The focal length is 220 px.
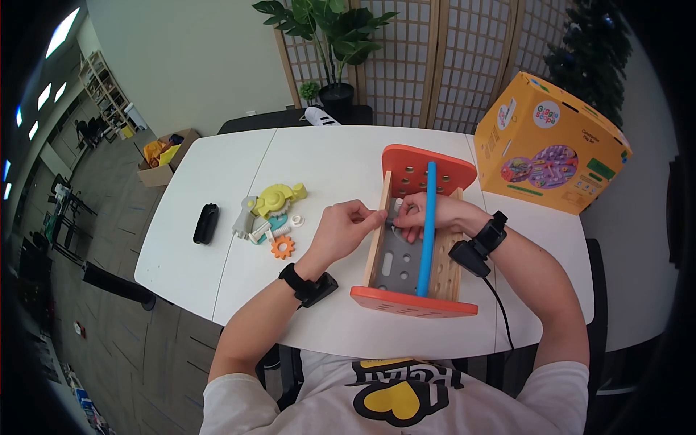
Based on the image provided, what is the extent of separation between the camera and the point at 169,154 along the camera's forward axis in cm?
136.9

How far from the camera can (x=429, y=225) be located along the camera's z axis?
0.299m

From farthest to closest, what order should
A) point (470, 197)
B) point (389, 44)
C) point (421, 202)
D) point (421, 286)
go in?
1. point (389, 44)
2. point (470, 197)
3. point (421, 202)
4. point (421, 286)

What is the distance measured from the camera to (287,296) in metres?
0.308

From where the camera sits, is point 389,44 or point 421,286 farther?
point 389,44

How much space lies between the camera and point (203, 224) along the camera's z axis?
507 mm

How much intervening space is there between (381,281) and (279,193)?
0.961 feet

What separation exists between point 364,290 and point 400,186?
24.5cm

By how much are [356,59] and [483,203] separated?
0.888m

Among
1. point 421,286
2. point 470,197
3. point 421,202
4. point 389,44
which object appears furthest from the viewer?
point 389,44

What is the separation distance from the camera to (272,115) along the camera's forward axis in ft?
4.578

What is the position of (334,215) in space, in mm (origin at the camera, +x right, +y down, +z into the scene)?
(-15, 5, 339)

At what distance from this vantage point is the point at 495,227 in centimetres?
26.6

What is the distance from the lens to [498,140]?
15.42 inches

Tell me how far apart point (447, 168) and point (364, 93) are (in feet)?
3.232

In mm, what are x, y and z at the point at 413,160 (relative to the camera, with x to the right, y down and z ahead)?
(122, -92, 376)

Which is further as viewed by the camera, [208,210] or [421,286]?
[208,210]

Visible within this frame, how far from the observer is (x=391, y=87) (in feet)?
3.527

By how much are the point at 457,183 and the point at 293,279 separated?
0.333 metres

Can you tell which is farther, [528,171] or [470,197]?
[470,197]

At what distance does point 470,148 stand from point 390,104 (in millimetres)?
760

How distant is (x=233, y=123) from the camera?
1.318 metres

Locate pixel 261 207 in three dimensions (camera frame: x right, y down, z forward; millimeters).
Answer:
(-191, -10, 488)
